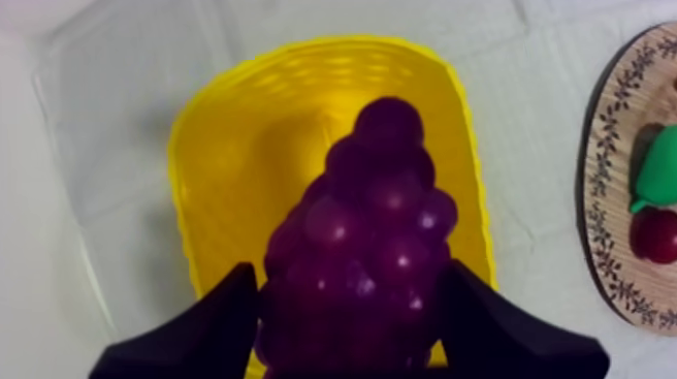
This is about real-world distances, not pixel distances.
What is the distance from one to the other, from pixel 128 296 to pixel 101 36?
0.30 meters

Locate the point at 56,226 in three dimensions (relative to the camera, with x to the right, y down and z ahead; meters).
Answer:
(-0.330, 0.043, 0.380)

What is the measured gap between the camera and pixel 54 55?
388 millimetres

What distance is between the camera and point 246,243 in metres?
0.32

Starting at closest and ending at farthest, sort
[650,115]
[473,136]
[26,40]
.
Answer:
[473,136] < [650,115] < [26,40]

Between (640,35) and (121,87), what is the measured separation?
536 millimetres

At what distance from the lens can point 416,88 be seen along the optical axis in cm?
26.9

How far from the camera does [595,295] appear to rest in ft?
1.04

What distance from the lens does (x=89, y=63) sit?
0.38 metres

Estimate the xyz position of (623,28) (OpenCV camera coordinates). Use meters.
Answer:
(0.273, -0.154, 0.286)

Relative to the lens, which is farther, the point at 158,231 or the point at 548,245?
the point at 158,231

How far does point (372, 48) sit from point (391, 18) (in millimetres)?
116

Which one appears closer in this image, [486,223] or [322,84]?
[486,223]

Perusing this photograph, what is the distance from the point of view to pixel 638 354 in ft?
1.02

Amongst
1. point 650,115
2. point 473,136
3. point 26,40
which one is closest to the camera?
point 473,136

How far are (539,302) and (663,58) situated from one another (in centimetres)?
26.8

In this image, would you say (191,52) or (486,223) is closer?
(486,223)

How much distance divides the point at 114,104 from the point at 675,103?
58.5 cm

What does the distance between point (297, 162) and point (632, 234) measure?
1.054 ft

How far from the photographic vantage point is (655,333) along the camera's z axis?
293 millimetres

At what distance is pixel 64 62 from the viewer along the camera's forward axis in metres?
0.39

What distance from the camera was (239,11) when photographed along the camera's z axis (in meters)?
0.35

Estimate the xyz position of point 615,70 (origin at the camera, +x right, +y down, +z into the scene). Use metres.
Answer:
(0.250, -0.107, 0.284)
